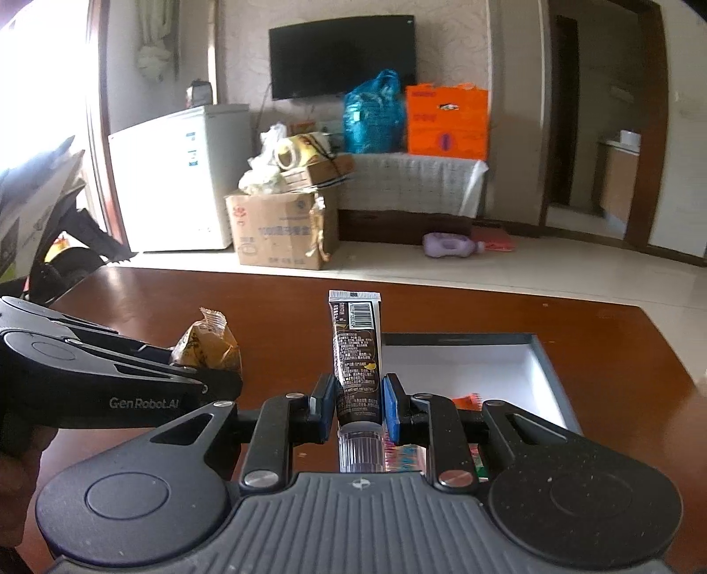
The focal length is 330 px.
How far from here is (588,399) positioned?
283 mm

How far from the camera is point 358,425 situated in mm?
122

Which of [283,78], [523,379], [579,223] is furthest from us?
[579,223]

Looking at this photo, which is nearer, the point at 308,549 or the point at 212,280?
the point at 308,549

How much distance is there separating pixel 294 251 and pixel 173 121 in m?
1.065

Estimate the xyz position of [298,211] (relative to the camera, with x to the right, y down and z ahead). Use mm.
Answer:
(-286, -407, 1430)

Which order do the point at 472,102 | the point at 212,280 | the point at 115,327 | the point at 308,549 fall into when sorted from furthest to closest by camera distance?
the point at 472,102 → the point at 212,280 → the point at 115,327 → the point at 308,549

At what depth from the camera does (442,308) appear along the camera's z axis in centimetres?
44.8

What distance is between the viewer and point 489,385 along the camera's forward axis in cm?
31.4

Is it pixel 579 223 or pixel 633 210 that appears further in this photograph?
pixel 579 223

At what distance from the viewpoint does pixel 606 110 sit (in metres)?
2.196

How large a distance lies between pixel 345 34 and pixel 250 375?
6.841 ft

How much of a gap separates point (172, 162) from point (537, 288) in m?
2.085

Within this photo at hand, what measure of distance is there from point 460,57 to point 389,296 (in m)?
1.910

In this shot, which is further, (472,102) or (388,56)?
(388,56)

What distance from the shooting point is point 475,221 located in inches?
77.40

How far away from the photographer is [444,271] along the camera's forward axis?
1.535 meters

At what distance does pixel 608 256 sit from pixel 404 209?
1.463 meters

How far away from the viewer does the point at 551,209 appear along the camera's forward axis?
101.37 inches

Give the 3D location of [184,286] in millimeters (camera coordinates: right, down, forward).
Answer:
(-321, -27, 530)

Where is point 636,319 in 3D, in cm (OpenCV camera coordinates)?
(45.3, 3.1, 39.5)

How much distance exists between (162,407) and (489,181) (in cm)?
214.2

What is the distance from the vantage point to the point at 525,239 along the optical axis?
6.257 feet
